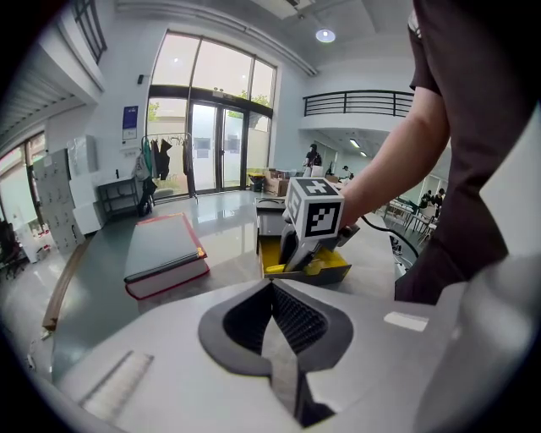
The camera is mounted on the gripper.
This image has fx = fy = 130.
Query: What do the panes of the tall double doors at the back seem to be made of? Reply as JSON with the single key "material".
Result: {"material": "glass"}
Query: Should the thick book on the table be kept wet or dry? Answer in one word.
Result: Dry
Query: Estimate how far from the lens pixel x=216, y=150 is. Reply in plain English.
Result: That's 3.01 m.
Query: Estimate the distance between the camera and the box at x=338, y=273. Reply in plain English.
Result: Around 0.24 m.
Query: does pixel x=301, y=193 sit further than 0.3 m away from the lens
Result: No
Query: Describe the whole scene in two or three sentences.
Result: A gripper with dark, ridged jaws is in the foreground, above a table holding a thick grey-covered book with red edges and an open box with yellow inside. A person in dark clothing stands at the right, reaching toward the box, where a cube with black-and-white markers is held above it. Behind them is a bright, high-ceilinged room with tall windows, hanging clothes, and an upper level with a railing.
Query: how far apart pixel x=210, y=211 and pixel x=193, y=182
Reply in plain English.
Result: Estimated: 1.15 m.
